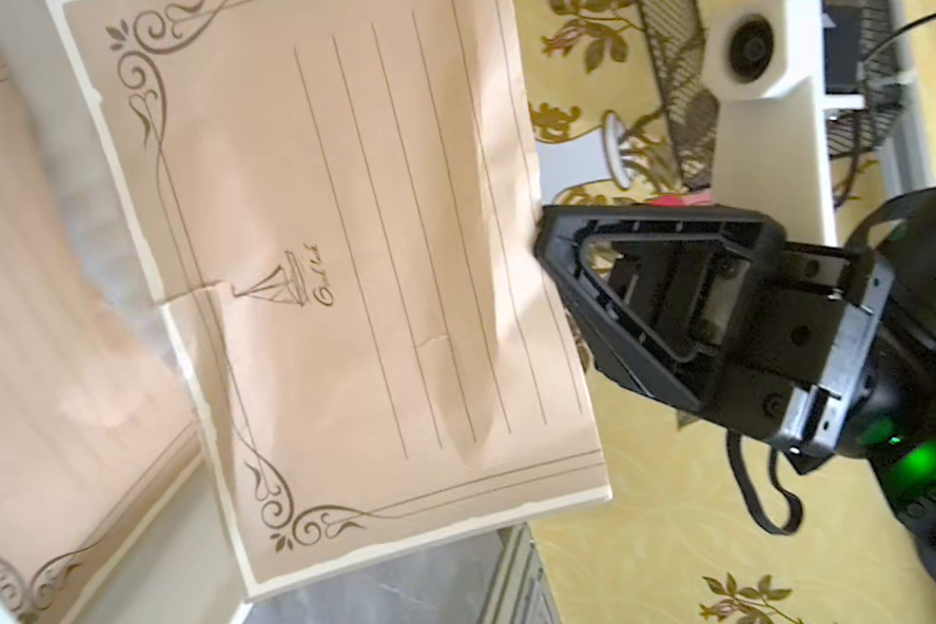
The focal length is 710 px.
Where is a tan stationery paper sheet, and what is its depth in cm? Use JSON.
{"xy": [296, 57], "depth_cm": 18.9}
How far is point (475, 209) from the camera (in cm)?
19.8
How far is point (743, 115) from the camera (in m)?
0.23
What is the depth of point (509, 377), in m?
0.21
